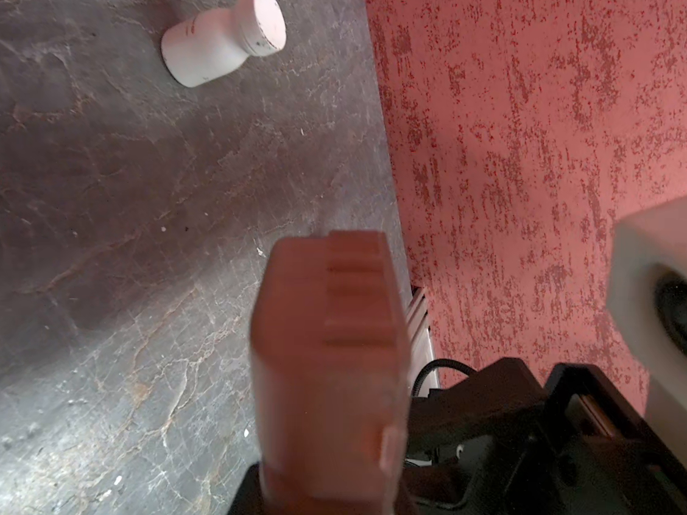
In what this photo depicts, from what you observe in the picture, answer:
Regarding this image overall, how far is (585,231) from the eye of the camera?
64.3 cm

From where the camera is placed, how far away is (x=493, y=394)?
0.452 ft

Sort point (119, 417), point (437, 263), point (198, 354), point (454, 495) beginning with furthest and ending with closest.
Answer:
point (437, 263) > point (198, 354) > point (119, 417) > point (454, 495)

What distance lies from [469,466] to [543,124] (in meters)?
0.593

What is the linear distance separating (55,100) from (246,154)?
0.477 feet

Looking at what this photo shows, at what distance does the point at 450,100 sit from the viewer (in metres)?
0.660

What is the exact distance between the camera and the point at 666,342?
86 millimetres

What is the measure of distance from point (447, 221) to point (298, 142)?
0.390 meters

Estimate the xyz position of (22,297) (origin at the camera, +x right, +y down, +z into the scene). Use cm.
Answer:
(-13.8, 1.6, 16.9)

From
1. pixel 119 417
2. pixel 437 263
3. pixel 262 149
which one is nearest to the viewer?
pixel 119 417

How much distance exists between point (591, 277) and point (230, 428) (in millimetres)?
597

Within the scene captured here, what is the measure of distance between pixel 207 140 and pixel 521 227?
0.545m

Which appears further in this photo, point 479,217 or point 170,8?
point 479,217

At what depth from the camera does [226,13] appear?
0.753ft

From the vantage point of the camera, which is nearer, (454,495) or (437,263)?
(454,495)

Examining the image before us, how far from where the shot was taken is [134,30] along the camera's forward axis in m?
0.232

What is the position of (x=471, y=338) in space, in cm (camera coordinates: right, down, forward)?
(22.6, 13.6, 75.8)

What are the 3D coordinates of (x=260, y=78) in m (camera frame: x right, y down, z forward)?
(-0.072, -0.143, 0.346)

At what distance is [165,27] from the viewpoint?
0.254 m

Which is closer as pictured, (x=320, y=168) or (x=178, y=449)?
(x=178, y=449)

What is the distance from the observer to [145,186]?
0.759 ft

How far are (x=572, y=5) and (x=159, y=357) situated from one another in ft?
2.149

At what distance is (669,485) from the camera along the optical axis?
113mm
